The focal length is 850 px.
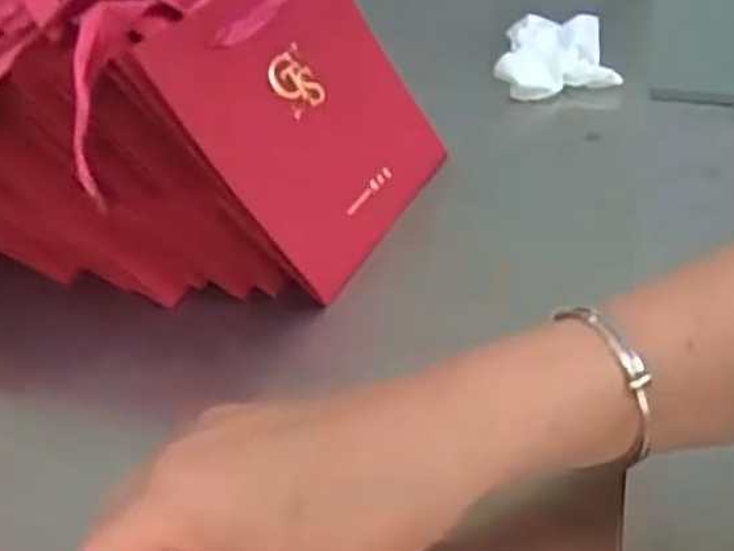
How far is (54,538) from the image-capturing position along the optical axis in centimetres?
49.2

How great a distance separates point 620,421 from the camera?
10.47 inches

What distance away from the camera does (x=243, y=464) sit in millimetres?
258

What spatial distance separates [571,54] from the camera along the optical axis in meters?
0.562

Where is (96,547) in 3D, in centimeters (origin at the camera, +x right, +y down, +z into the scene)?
(-7.3, 7.6, 27.0)

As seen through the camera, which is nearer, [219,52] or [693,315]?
[693,315]

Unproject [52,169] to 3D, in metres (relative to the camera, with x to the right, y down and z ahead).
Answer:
(-0.134, -0.049, 0.412)

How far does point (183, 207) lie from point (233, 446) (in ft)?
0.563

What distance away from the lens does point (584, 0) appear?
2.394ft

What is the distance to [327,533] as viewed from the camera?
0.823 ft

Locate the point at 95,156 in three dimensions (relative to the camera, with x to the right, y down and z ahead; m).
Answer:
(-0.113, -0.053, 0.400)

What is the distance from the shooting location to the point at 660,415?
272 millimetres

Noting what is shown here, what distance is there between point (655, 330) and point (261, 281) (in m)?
0.206

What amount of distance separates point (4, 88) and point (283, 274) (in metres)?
0.141

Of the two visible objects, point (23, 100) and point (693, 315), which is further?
point (23, 100)

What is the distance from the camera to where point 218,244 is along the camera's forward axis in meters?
0.416

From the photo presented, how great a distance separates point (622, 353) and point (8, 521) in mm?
349

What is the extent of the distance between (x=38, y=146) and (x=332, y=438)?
22.6 centimetres

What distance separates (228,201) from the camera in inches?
15.80

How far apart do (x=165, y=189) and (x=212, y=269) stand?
44mm
